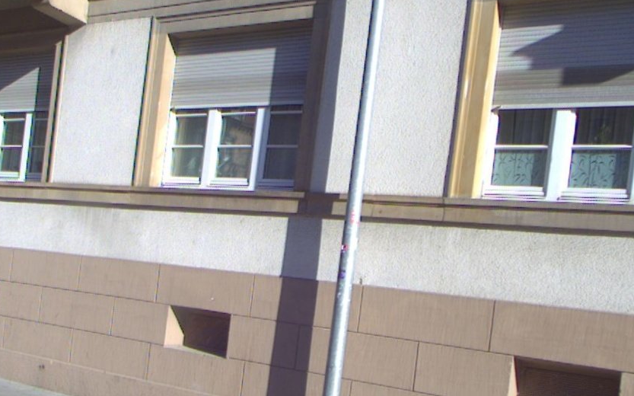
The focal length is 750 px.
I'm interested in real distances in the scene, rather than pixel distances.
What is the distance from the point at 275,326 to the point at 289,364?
1.26 feet

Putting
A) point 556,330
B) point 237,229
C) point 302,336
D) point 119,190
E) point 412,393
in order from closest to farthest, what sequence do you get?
1. point 556,330
2. point 412,393
3. point 302,336
4. point 237,229
5. point 119,190

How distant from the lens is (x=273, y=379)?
23.2ft

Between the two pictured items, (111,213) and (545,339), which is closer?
(545,339)

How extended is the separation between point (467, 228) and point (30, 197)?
18.0 feet

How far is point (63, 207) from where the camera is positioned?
8894 mm

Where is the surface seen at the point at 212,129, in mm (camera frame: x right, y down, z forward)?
(-1134, -698, 8217)

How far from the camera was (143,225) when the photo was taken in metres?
8.20

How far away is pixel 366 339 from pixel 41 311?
14.1 ft

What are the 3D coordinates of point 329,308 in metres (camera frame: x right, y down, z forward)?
(0.11, 0.98, 6.92)

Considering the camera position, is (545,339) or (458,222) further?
(458,222)

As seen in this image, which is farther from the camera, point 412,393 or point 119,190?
point 119,190

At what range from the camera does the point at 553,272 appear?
240 inches

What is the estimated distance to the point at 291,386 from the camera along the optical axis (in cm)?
694

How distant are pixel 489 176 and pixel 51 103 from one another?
545cm

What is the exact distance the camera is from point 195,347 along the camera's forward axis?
312 inches

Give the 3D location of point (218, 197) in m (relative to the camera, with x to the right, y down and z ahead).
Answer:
(-1.02, 0.00, 7.70)

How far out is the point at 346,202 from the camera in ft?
23.0

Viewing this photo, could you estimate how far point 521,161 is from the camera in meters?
6.68

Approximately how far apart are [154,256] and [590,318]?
4475mm

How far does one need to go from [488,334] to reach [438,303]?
493mm

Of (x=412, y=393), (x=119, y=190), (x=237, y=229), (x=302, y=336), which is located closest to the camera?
(x=412, y=393)

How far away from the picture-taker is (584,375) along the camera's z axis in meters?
6.07
